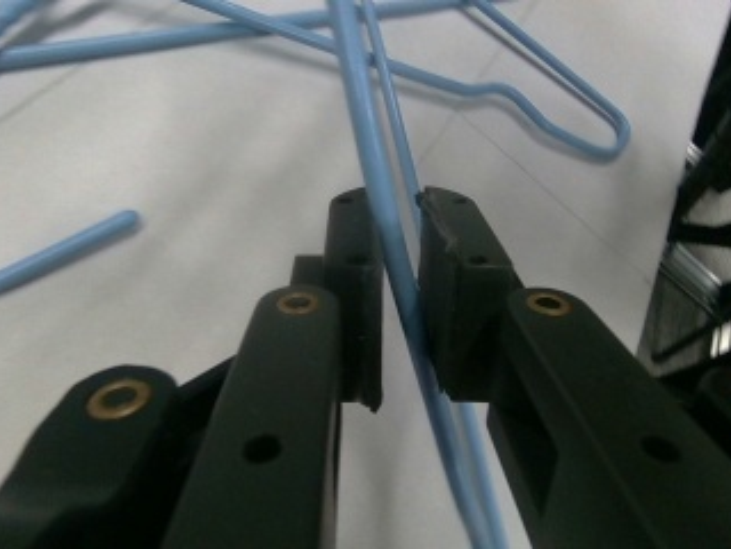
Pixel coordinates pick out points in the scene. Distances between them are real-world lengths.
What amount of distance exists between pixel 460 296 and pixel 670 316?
1.363 m

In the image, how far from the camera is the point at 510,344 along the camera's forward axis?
0.080 meters

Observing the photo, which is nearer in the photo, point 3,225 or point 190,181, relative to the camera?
point 3,225

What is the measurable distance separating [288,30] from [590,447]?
6.28 inches

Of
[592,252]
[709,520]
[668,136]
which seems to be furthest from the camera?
[668,136]

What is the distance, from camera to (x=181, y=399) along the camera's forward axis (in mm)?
67

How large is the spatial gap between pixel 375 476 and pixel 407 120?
11.9 cm

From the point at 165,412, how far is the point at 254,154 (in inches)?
4.07

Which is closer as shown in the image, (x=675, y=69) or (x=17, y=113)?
(x=17, y=113)

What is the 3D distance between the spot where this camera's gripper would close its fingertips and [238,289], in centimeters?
4.7

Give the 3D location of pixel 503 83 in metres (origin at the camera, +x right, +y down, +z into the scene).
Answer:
(0.057, -0.078, 0.203)

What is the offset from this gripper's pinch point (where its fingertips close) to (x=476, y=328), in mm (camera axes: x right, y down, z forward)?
(16, 14, -18)

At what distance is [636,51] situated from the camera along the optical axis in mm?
260

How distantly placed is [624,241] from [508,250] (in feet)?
0.207

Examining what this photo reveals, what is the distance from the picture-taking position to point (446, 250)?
0.093 m

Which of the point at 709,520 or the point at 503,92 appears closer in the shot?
the point at 709,520

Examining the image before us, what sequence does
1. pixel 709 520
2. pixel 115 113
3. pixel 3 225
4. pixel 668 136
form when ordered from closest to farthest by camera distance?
pixel 709 520 → pixel 3 225 → pixel 115 113 → pixel 668 136

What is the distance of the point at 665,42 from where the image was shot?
0.276m

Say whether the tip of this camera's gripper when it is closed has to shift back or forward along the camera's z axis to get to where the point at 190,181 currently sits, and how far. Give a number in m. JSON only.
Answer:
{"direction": "forward", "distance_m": 0.030}

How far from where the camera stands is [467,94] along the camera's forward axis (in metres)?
0.195

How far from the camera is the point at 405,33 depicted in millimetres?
193

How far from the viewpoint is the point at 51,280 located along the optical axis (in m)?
0.115

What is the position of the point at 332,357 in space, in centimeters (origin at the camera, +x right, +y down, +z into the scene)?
(-0.5, 1.2, 6.9)

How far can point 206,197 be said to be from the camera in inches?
5.43

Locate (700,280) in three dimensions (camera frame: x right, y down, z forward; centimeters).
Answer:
(89.8, 1.5, 132.4)

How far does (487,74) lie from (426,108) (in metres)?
0.041

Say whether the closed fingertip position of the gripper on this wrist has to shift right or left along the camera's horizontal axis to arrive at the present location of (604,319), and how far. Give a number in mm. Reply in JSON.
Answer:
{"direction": "right", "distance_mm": 85}
